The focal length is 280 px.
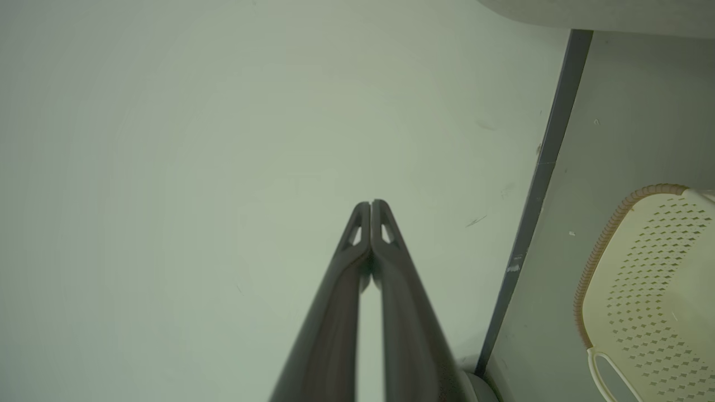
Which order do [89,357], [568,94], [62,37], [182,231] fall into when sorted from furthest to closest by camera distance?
1. [89,357]
2. [182,231]
3. [568,94]
4. [62,37]

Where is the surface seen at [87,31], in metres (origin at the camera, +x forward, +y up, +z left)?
(0.383, 0.249, 0.397)

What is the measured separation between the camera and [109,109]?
448mm

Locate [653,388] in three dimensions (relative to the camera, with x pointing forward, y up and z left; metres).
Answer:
(0.335, -0.249, -0.392)

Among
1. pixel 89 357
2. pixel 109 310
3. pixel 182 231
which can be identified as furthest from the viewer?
pixel 89 357

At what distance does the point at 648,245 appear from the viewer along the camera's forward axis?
345 mm

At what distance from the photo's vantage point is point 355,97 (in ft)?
1.61

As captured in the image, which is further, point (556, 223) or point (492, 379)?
point (492, 379)

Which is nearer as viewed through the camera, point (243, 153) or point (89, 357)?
point (243, 153)

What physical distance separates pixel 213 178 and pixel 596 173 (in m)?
0.73

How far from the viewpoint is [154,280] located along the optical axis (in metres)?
0.67

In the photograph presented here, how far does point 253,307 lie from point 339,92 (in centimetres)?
62.6

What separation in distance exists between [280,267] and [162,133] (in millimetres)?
397

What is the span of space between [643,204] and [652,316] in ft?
0.74

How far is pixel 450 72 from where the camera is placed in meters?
0.48

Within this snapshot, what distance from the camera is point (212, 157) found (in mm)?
523

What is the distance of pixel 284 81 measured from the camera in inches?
18.21

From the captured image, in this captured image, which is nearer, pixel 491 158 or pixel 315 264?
pixel 491 158

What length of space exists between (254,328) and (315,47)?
783 millimetres

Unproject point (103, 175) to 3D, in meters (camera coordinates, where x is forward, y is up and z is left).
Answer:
(0.511, 0.048, 0.480)

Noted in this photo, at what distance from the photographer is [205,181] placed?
21.64 inches

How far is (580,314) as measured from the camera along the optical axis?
40.8 centimetres

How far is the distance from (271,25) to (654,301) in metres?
0.71
